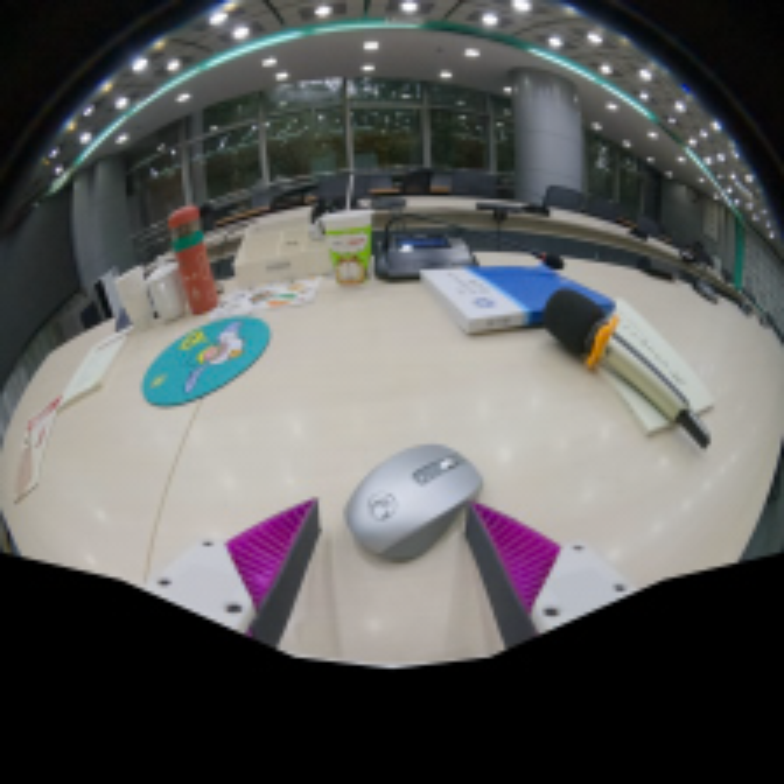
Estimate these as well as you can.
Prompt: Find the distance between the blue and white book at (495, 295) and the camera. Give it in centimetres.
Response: 41.8 cm

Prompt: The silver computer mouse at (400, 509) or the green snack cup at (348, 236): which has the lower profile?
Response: the silver computer mouse

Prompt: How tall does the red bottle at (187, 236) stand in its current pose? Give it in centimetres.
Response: 20.3 cm

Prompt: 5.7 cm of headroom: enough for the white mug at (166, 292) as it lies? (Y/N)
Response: N

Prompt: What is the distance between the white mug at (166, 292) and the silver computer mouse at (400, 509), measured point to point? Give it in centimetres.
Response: 59.8 cm

